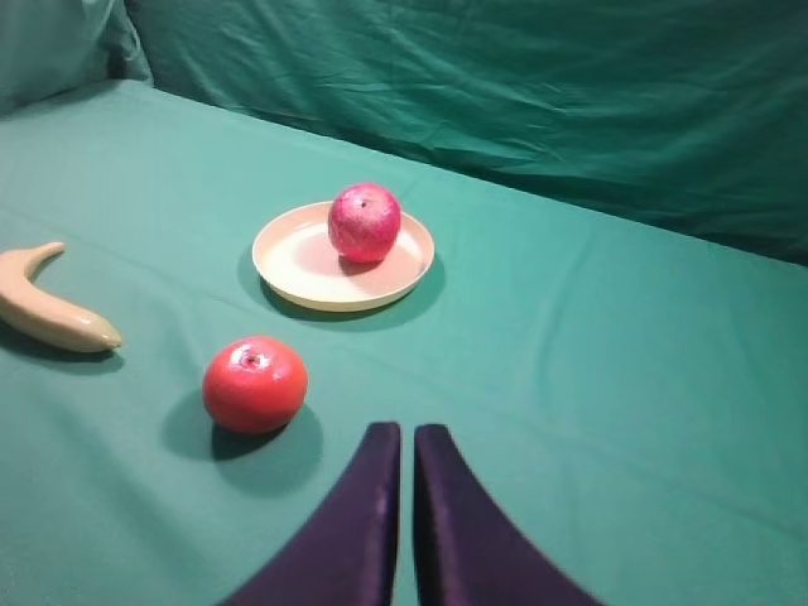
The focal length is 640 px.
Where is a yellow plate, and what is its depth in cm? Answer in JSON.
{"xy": [288, 256], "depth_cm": 66.3}
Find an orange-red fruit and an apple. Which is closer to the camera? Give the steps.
Orange-red fruit: at (254, 385), depth ~ 45.1 cm
Apple: at (364, 224), depth ~ 61.4 cm
Comparison: 45.1 < 61.4
Closer to the camera: orange-red fruit
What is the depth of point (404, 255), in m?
0.671
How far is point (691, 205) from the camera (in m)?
0.754
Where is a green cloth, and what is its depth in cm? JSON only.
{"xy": [606, 355], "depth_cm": 57.7}
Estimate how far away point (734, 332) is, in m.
0.613
